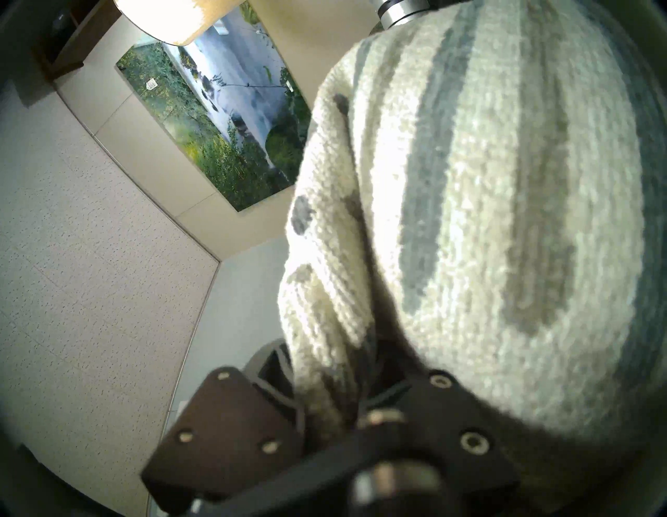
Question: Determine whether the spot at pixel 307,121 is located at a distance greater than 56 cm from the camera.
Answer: yep

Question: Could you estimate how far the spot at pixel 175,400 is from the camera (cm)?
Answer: approx. 133.5 cm

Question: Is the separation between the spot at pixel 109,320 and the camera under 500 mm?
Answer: nope

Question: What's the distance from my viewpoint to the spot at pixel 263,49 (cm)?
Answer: approx. 111.9 cm

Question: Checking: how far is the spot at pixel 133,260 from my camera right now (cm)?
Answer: approx. 147.2 cm

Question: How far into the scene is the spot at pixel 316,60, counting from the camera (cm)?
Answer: approx. 117.4 cm

